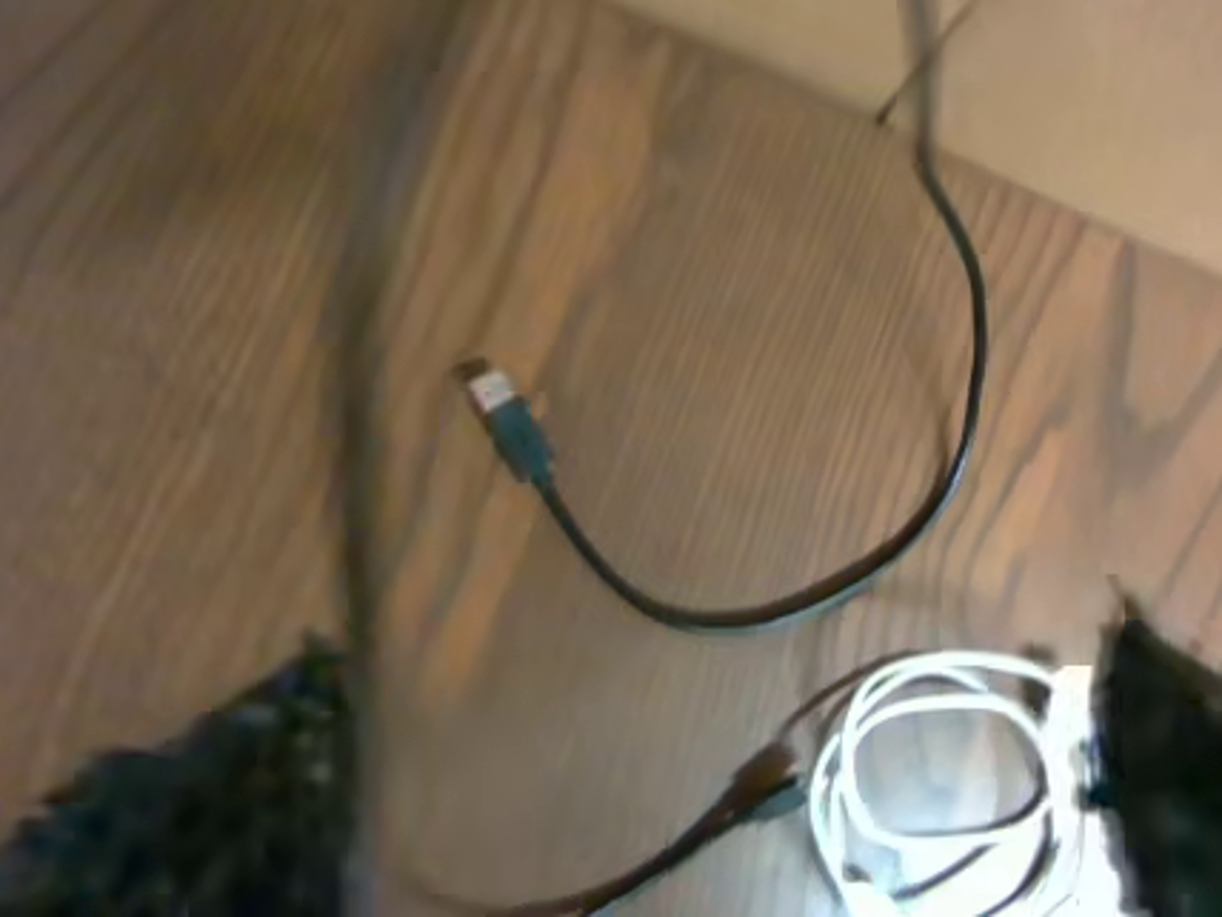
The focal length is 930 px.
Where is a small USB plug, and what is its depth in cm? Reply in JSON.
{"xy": [501, 407], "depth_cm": 33.6}
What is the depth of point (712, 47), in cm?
36.5
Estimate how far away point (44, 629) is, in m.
0.30
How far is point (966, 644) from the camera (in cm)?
34.7
